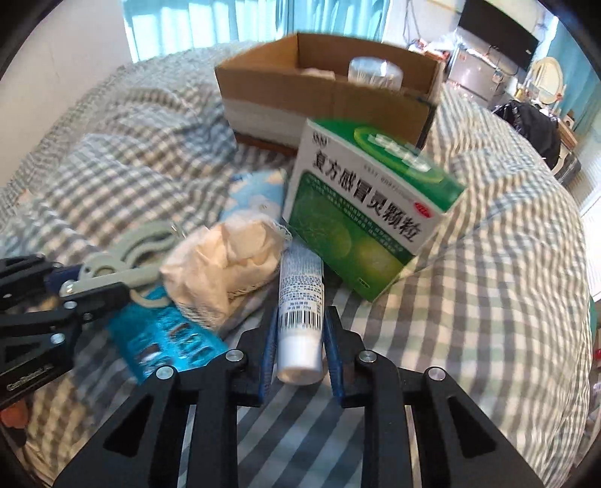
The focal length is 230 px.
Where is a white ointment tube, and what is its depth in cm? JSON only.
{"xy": [300, 311], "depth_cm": 10.6}
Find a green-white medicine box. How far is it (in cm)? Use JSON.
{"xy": [371, 210], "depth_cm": 10.7}
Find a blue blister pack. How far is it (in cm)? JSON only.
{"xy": [165, 338], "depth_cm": 13.7}
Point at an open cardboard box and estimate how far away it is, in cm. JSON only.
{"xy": [326, 94], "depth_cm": 15.5}
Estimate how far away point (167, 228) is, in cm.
17.8
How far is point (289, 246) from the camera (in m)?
0.157
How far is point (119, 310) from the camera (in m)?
0.140
